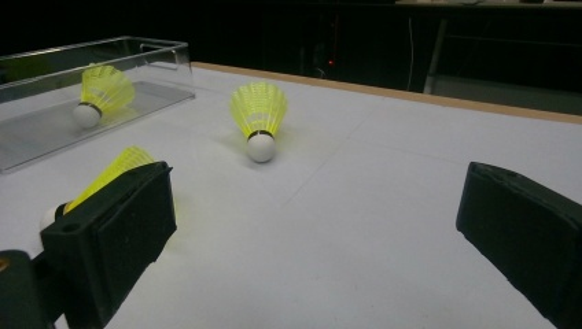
A gripper closing on the shuttlecock at pixel 260,99 needs an opening of about 2 inches.
